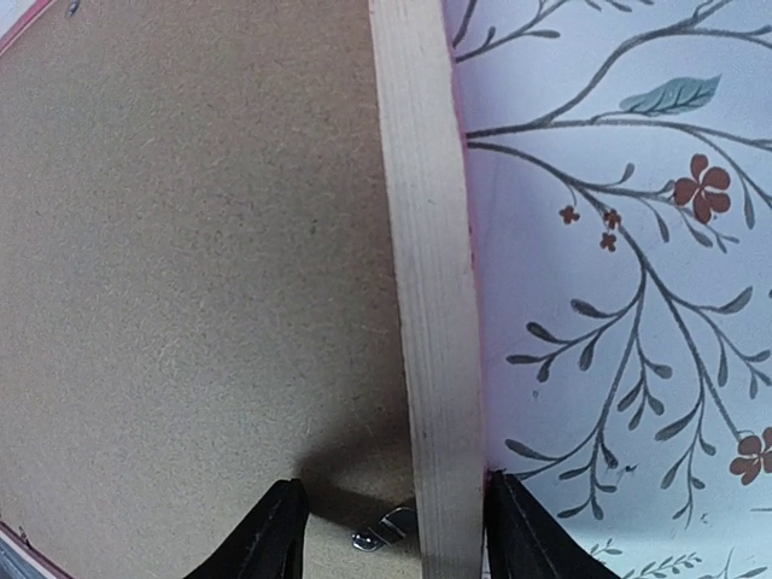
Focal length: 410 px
Taken left-right from the claw, the metal clip at <401, 521> is located 0.2 centimetres to the right.
